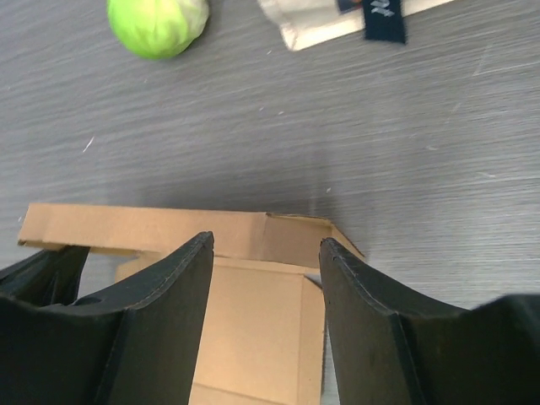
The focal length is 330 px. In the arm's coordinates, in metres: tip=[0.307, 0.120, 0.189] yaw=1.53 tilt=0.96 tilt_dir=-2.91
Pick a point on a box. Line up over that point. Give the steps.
Box: pixel (254, 330)
Where the gripper would land: (294, 236)
Gap right in the picture ≈ -0.081 m
Gap up in the picture ≈ -0.105 m
Picture right, in the arm's axes = (cos(yaw), sin(yaw)) = (cos(1.53), sin(1.53)) = (0.041, 0.999)
Picture up, in the arm's axes = (-sin(yaw), cos(yaw)) = (-0.999, 0.041)
Move = gap right × picture right + gap up × picture up = -0.081 × (0.041, 0.999) + (-0.105) × (-0.999, 0.041) = (0.102, -0.085) m
Target = tip + move = (0.307, 0.120) + (0.102, -0.085) = (0.409, 0.035) m
Length of the move = √(0.102² + (-0.085)²) = 0.133 m
Lined up to begin with (within 0.02 m)? 0.133 ≥ 0.02, so no
